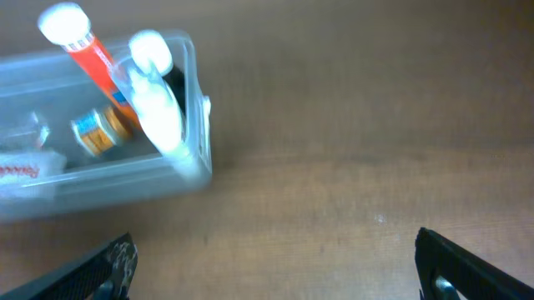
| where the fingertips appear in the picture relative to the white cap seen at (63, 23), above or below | below |
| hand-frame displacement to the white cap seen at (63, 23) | 162 millimeters left / 74 millimeters up / 164 millimeters forward |
